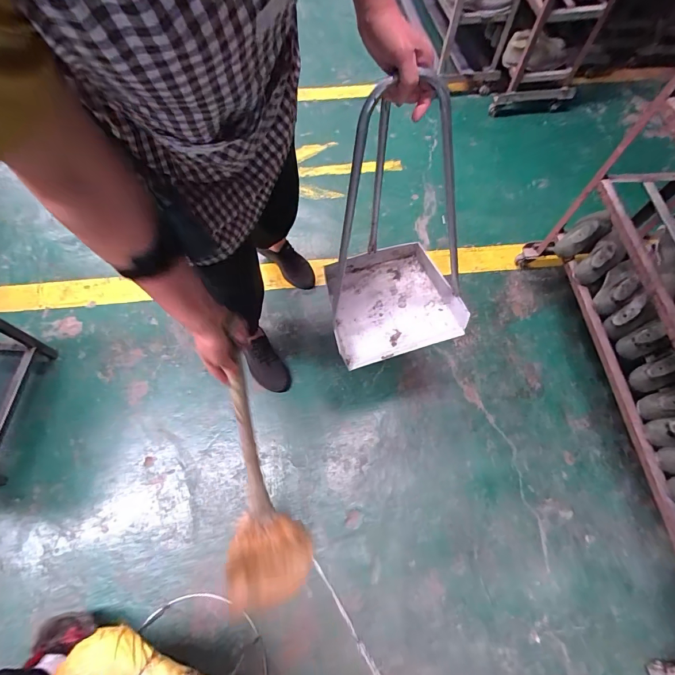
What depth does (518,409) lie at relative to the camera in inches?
45.35

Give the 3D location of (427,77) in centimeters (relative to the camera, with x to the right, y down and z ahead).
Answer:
(11.9, -34.4, 49.9)

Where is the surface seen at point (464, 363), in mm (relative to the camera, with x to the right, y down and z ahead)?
(411, 83, 1218)

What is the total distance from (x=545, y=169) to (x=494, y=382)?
3.617 ft

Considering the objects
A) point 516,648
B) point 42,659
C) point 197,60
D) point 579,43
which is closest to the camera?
point 197,60

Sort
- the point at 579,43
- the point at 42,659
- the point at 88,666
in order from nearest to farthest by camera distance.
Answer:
the point at 88,666 < the point at 42,659 < the point at 579,43

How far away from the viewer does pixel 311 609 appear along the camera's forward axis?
3.124ft

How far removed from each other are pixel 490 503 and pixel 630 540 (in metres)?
0.373

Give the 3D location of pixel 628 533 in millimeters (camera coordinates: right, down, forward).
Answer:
(788, 530, 1022)

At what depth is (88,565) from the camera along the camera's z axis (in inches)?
39.32

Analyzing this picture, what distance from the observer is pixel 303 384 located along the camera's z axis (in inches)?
46.61

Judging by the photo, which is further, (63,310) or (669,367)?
(63,310)

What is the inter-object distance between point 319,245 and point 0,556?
1359mm

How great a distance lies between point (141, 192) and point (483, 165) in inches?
64.48

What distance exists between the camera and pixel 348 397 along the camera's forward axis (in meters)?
1.176

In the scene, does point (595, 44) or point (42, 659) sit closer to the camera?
point (42, 659)

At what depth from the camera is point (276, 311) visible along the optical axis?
1269 millimetres

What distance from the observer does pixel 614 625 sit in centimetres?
93.8

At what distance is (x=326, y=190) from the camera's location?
4.998ft

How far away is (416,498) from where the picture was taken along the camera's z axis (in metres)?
1.066

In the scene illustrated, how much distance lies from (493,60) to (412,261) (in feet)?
4.383

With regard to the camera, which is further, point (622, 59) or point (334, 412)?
point (622, 59)

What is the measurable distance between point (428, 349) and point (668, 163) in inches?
52.58
